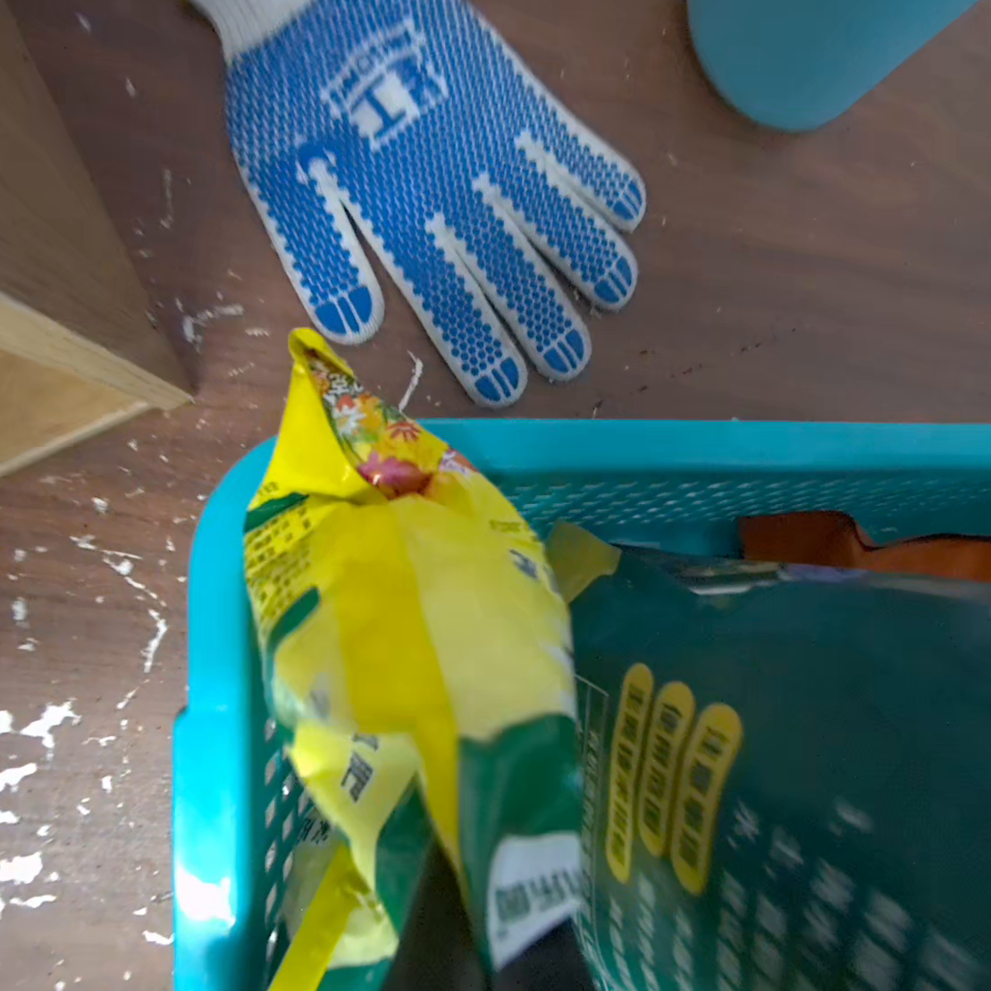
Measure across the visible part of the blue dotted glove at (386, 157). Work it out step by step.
Actual span ≈ 13.1 cm
Edge pixels: (281, 263), (504, 40)
Apparent span = √((504 − 281)² + (263 − 40)²) = 315 px
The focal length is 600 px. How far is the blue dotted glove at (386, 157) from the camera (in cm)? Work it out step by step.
Distance from the camera = focal length × actual span / apparent span = 600 × 13.1 / 315 = 25.0 cm
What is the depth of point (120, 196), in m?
0.23
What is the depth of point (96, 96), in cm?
22.4
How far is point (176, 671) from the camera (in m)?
0.23
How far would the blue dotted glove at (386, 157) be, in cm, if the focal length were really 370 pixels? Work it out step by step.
Distance from the camera = focal length × actual span / apparent span = 370 × 13.1 / 315 = 15.4 cm
